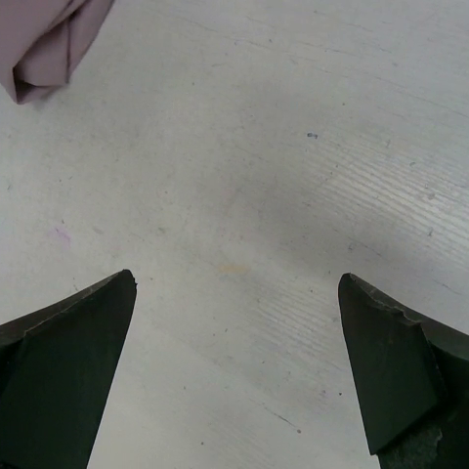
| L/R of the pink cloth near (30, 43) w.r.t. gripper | left |
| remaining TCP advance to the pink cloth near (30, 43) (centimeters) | 25 |
